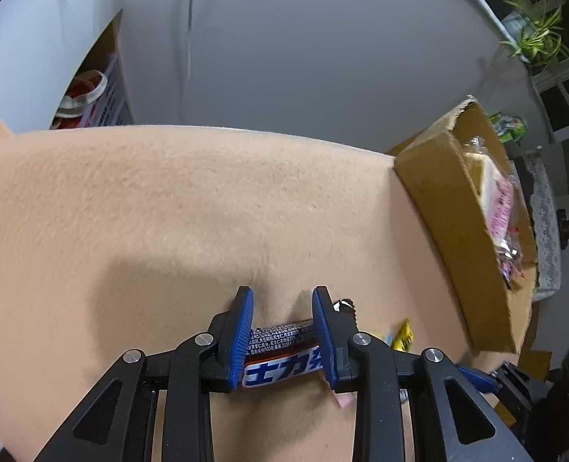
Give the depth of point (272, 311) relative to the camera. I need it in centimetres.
12.8
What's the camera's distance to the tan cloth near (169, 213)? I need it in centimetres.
11.5
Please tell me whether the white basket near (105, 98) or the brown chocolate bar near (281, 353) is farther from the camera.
white basket
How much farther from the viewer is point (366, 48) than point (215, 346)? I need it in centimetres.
34.3
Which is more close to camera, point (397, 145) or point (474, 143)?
point (474, 143)
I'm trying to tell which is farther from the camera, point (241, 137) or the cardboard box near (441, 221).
cardboard box near (441, 221)
